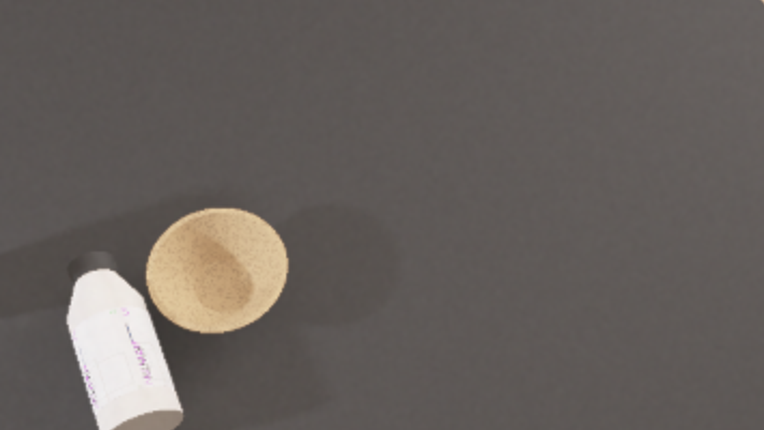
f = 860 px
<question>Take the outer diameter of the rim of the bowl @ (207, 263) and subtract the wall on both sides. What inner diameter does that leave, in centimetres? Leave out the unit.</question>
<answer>8.1</answer>
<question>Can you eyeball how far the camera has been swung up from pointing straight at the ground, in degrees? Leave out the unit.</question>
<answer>31</answer>
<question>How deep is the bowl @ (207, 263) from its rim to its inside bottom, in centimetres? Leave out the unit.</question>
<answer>2.4</answer>
